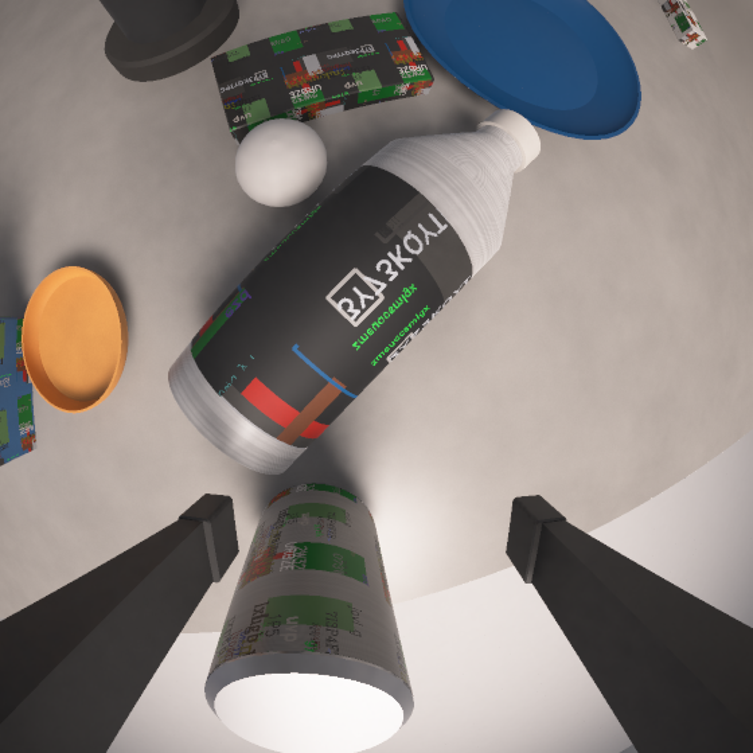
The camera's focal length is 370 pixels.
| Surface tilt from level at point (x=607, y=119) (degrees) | 30 deg |
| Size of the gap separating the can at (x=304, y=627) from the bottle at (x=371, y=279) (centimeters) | 2.2 cm |
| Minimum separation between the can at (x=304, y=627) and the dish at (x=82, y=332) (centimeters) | 10.4 cm |
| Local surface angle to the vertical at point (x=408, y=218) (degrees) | 88 deg |
